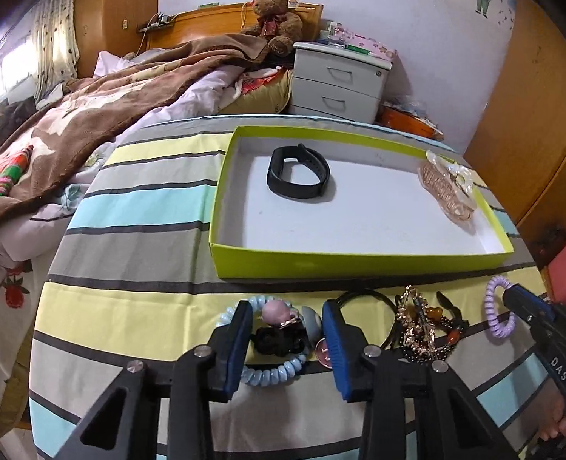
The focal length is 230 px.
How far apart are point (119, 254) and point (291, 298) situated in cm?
13.5

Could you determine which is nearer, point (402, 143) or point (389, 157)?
point (389, 157)

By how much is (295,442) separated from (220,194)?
160mm

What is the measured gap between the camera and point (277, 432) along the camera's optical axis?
8.7 centimetres

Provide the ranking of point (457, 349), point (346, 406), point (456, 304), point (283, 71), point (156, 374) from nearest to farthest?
point (156, 374), point (346, 406), point (457, 349), point (456, 304), point (283, 71)

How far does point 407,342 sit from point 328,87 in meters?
0.990

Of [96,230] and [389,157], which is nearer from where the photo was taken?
[96,230]

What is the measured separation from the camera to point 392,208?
0.202 metres

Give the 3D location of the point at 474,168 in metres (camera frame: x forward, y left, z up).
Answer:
(0.927, -1.049, 0.365)

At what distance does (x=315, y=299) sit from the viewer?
141mm

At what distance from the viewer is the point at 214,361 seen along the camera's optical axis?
70 mm

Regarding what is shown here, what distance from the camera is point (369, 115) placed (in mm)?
857

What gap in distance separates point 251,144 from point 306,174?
66 mm

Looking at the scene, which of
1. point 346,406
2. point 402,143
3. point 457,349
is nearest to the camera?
point 346,406

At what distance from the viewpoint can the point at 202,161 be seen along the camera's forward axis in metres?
0.225

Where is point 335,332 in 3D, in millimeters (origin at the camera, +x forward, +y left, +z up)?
(87, -22, -42)

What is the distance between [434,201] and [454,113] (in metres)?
1.306

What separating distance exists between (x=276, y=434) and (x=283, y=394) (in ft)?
0.080

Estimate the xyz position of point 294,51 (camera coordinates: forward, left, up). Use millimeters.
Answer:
(794, -47, 785)

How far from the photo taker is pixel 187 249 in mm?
155

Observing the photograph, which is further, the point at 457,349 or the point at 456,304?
the point at 456,304

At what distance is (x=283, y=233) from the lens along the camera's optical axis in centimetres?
17.0

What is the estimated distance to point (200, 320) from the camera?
0.124m
